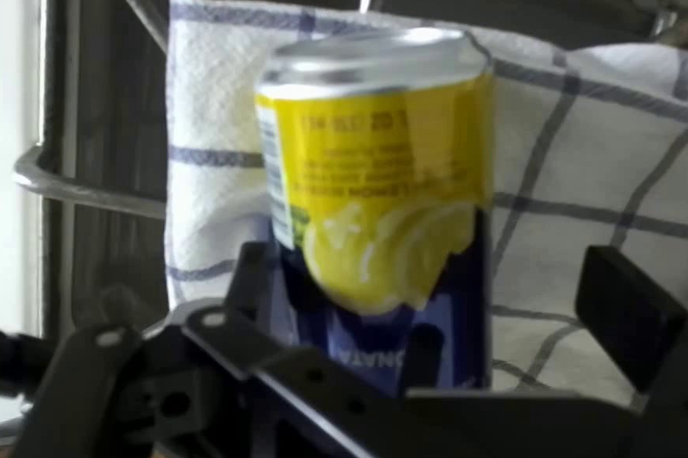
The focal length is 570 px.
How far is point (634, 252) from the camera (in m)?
0.194
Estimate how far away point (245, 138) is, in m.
0.167
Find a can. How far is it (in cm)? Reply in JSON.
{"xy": [374, 98], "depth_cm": 12.9}
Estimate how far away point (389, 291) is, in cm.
14.3
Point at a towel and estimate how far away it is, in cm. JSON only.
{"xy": [656, 159], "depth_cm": 17.7}
